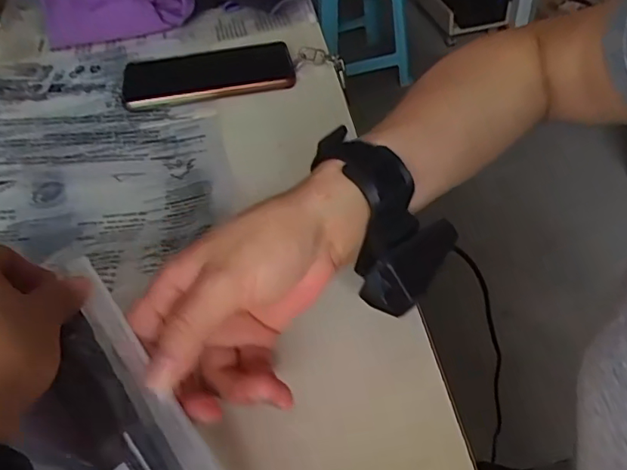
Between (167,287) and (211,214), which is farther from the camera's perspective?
(211,214)

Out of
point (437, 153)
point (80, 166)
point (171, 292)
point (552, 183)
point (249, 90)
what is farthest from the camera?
point (552, 183)

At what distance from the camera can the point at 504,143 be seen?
363 mm

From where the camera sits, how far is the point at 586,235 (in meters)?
1.158

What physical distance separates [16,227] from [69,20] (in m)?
0.362

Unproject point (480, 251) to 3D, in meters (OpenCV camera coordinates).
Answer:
(0.341, 0.033, 1.125)

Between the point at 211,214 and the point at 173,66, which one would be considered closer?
the point at 211,214

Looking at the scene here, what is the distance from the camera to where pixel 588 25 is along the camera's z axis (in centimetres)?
32.0

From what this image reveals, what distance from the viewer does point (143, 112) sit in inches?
20.07

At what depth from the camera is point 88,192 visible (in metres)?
0.431

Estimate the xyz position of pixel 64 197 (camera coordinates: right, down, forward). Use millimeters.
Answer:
(-196, -29, 433)

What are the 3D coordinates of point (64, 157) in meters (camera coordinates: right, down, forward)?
(-0.216, -0.067, 0.477)

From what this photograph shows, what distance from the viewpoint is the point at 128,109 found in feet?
1.674

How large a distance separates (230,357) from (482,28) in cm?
212.7

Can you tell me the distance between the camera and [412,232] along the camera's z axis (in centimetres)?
30.7

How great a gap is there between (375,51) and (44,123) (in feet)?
6.664

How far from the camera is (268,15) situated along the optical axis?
613 mm

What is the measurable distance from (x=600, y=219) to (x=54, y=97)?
1.048 m

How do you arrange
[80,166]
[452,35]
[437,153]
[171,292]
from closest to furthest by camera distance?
[171,292] → [437,153] → [80,166] → [452,35]

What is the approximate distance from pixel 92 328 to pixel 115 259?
0.101 metres

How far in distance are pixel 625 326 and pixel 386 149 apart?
0.491 ft

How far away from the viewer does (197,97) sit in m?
0.508

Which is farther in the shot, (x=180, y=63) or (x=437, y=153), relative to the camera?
(x=180, y=63)
